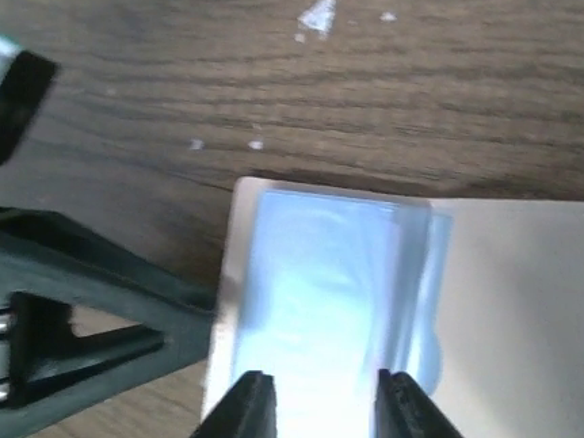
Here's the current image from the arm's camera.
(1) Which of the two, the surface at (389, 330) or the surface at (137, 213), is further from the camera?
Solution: The surface at (137, 213)
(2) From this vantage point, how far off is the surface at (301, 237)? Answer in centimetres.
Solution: 18.9 centimeters
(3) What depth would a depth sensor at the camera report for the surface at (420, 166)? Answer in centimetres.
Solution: 18.8 centimeters
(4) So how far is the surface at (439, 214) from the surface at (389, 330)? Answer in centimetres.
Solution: 4.2 centimeters
